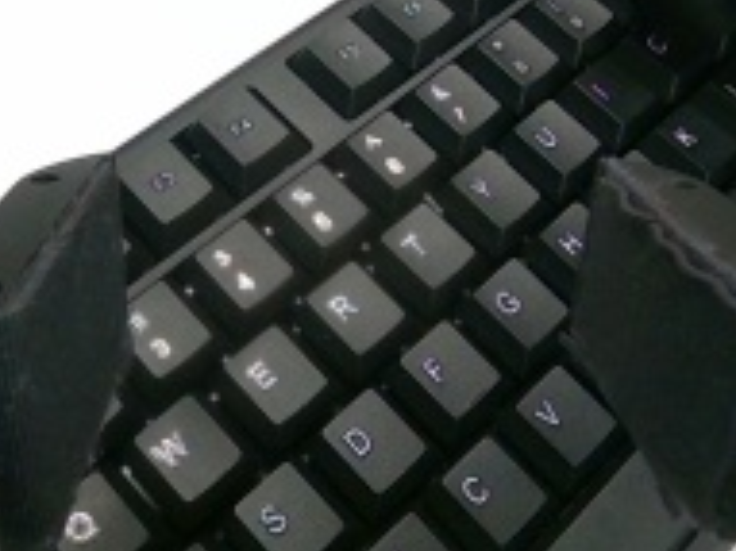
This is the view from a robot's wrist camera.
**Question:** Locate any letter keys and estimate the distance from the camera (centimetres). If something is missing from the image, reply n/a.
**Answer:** (383, 317), 14.7 cm

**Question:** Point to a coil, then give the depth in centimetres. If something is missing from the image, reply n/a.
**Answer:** n/a

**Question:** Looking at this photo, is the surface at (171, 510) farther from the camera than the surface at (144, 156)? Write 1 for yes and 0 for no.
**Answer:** 0

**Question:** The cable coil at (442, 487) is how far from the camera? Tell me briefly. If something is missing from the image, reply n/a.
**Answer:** n/a

